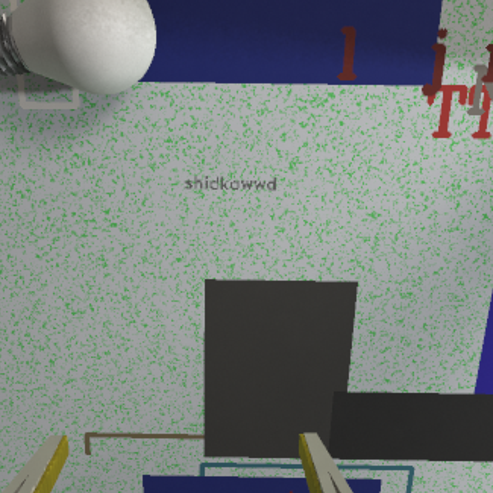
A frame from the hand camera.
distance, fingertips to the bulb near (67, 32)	15.6 centimetres
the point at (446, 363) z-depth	23.9 centimetres
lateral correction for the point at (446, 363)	right
